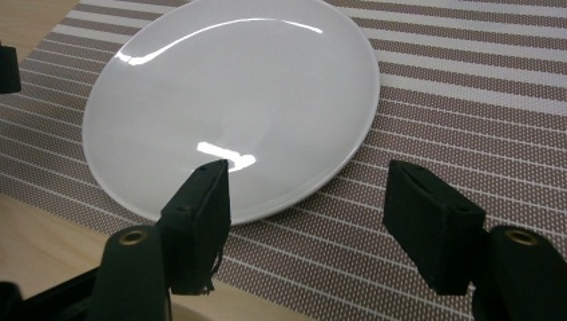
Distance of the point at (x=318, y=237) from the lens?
15.8 centimeters
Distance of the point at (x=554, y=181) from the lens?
15.5 centimeters
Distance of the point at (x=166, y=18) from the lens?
24.3 centimeters
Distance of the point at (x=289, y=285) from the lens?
14.9 centimeters
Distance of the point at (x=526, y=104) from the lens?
17.9 centimeters
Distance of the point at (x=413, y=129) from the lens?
18.2 centimeters
